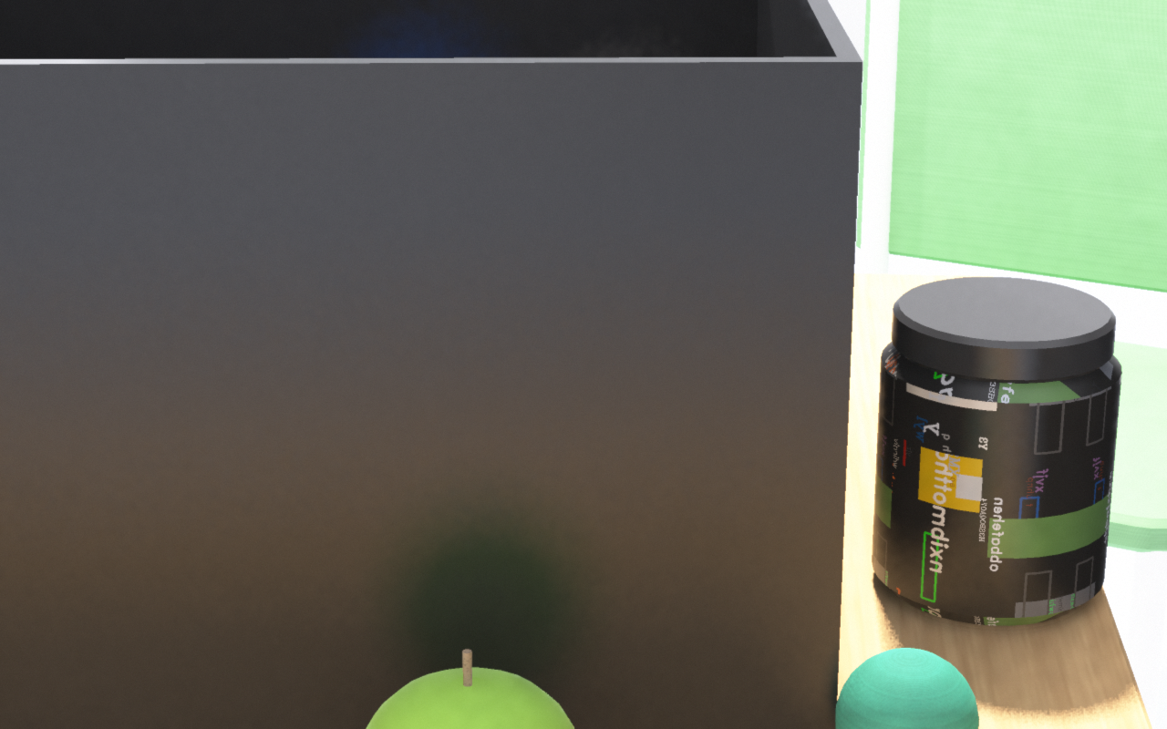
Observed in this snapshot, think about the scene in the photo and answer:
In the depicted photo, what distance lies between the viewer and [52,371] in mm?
631

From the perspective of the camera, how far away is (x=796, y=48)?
725 mm

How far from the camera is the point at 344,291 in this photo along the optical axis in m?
0.622

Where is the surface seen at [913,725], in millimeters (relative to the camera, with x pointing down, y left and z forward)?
(105, -96, 638)

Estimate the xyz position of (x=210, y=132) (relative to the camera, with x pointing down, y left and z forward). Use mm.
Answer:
(-64, 103, 607)

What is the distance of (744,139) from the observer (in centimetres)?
60.7

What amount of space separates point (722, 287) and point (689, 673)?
0.402 feet

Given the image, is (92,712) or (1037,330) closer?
(92,712)

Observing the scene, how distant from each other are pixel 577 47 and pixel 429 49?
60 millimetres

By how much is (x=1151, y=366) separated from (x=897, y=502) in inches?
52.49

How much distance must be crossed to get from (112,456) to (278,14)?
0.303m

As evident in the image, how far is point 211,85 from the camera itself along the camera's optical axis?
602 mm

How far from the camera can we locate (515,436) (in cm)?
63.7

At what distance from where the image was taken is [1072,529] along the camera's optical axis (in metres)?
0.754

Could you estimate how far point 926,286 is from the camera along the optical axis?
2.582 feet

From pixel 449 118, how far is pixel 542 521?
12.4 cm

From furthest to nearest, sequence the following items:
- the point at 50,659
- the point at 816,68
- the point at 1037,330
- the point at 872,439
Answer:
1. the point at 872,439
2. the point at 1037,330
3. the point at 50,659
4. the point at 816,68

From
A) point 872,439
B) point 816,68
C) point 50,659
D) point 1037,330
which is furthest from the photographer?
point 872,439

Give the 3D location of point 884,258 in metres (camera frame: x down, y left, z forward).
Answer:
(-0.105, -0.298, 2.170)

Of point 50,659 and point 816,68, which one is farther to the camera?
point 50,659

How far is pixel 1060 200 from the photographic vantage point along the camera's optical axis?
2072 mm

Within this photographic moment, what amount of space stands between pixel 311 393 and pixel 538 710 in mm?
114

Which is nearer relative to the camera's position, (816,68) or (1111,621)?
(816,68)
